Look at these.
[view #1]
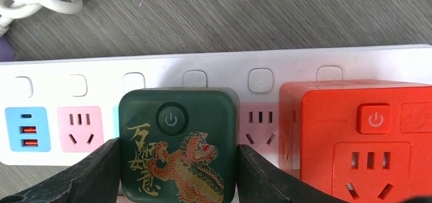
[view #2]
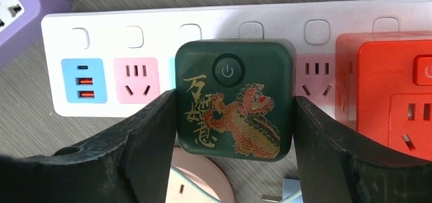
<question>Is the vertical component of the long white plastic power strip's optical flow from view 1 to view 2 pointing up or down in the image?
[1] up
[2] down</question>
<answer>[1]</answer>
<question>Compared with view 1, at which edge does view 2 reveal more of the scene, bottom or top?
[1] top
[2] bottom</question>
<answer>[2]</answer>
